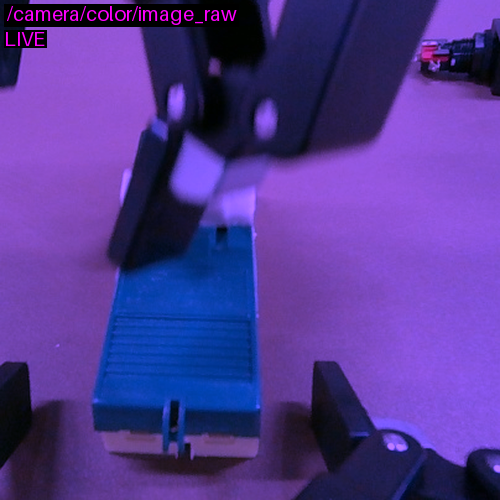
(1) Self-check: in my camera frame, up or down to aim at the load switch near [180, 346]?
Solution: up
